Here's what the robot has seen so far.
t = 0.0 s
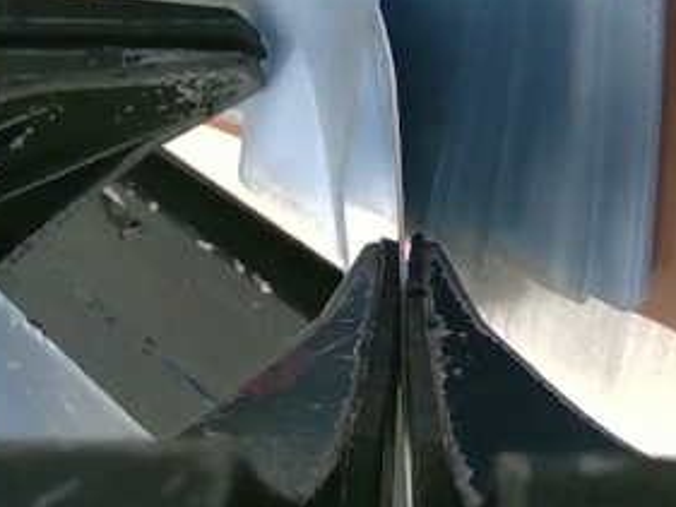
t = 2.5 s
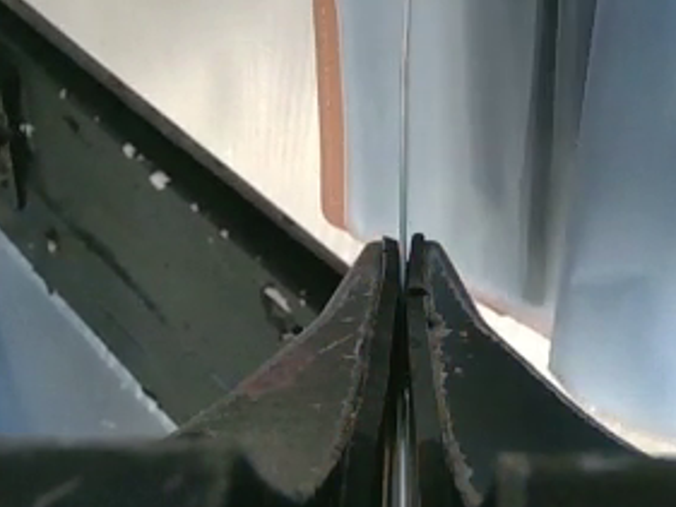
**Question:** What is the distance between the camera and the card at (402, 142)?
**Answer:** about 20.2 centimetres

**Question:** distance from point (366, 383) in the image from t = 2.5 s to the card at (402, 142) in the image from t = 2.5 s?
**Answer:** about 11.7 centimetres

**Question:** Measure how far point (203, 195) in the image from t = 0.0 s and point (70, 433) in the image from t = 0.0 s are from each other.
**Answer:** about 23.4 centimetres

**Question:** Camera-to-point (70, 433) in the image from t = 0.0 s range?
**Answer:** about 44.9 centimetres

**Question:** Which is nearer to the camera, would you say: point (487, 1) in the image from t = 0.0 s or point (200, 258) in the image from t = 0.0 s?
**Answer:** point (487, 1) in the image from t = 0.0 s

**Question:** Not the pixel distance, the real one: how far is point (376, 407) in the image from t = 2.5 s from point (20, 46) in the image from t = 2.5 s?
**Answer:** about 31.7 centimetres

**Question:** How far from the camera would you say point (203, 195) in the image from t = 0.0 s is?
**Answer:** about 25.1 centimetres

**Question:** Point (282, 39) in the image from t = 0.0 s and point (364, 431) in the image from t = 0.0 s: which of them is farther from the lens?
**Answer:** point (282, 39) in the image from t = 0.0 s

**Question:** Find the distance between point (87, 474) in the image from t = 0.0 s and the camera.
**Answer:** about 3.5 centimetres

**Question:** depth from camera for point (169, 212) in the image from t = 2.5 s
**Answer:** about 32.1 centimetres

